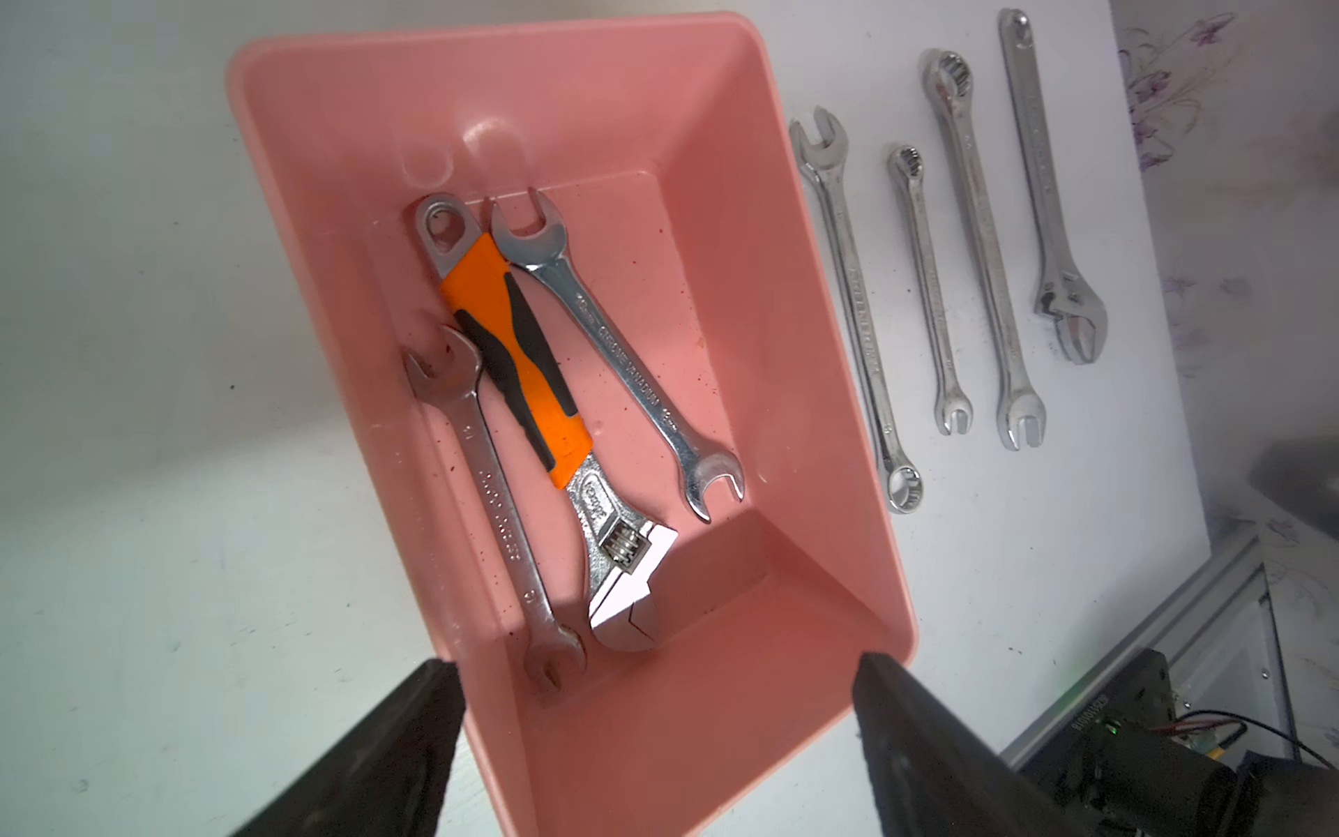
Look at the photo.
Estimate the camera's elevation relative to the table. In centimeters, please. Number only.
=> 22.0
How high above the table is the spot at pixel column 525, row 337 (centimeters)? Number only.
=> 1.6
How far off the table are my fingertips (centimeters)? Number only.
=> 13.1
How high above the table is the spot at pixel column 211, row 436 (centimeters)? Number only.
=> 0.0
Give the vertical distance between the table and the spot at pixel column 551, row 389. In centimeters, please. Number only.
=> 1.6
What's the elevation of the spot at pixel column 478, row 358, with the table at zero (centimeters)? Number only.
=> 1.6
